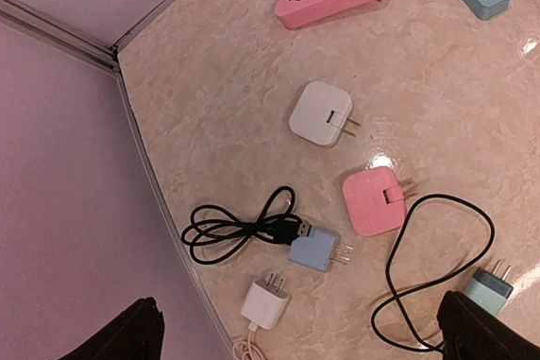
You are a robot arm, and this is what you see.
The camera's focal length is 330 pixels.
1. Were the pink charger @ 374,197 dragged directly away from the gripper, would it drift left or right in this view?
Right
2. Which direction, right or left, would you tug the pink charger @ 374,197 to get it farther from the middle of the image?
Right
